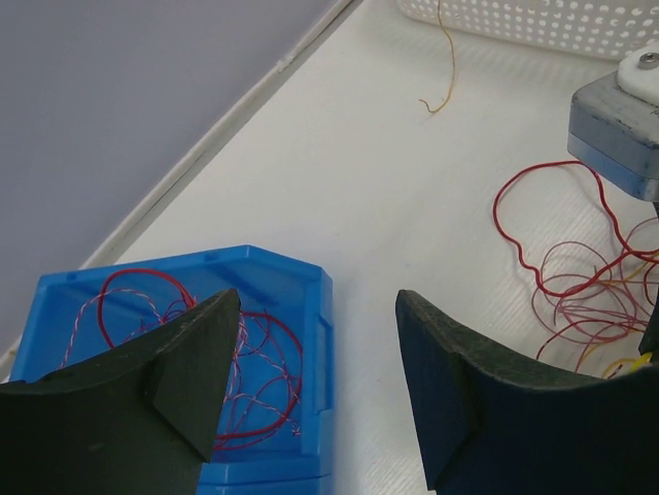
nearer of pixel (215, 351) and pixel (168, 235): pixel (215, 351)
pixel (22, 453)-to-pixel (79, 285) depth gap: 0.284 metres
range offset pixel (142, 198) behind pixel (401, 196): 0.117 metres
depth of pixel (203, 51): 0.462 metres
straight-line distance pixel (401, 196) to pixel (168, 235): 0.271 metres
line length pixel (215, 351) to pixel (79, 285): 0.276 metres
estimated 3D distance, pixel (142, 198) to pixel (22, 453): 0.509 metres
